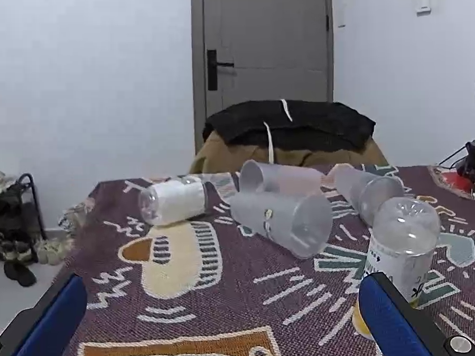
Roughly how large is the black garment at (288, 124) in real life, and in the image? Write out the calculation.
Real span ~ 47.7 cm
Edge pixels: (206, 120), (373, 129)
Span in the image = sqrt((373 - 206)**2 + (129 - 120)**2) = 167 px
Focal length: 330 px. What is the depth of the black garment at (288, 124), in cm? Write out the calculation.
Depth = focal length * real span / span in the image = 330 * 47.7 / 167 = 94.3 cm
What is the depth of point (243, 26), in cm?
176.5
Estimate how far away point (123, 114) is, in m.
1.788
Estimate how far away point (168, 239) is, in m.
0.487
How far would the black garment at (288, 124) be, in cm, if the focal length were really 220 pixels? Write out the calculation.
Depth = focal length * real span / span in the image = 220 * 47.7 / 167 = 62.8 cm
